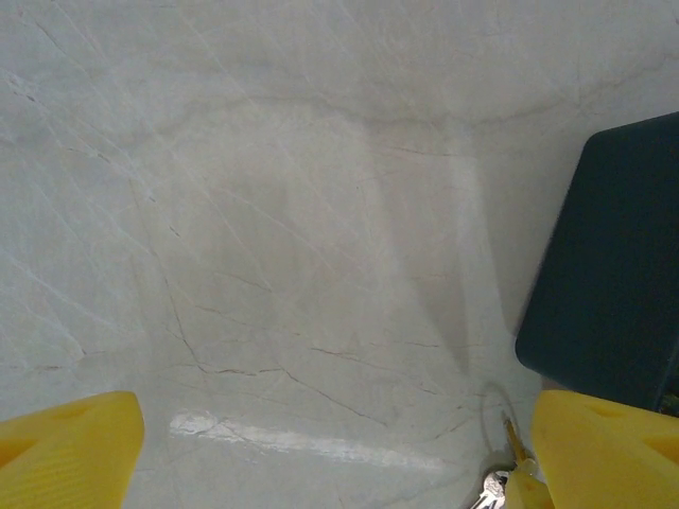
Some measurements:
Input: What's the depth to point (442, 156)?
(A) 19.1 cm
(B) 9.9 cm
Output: (A) 19.1 cm
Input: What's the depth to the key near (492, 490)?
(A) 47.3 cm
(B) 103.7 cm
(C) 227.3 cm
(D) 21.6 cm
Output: (D) 21.6 cm
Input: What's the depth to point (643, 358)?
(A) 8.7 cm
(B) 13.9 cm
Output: (B) 13.9 cm
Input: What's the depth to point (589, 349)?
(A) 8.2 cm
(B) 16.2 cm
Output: (B) 16.2 cm
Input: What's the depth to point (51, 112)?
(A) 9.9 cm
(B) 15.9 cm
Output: (B) 15.9 cm
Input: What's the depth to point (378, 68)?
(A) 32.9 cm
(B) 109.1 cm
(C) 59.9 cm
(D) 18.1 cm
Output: (D) 18.1 cm
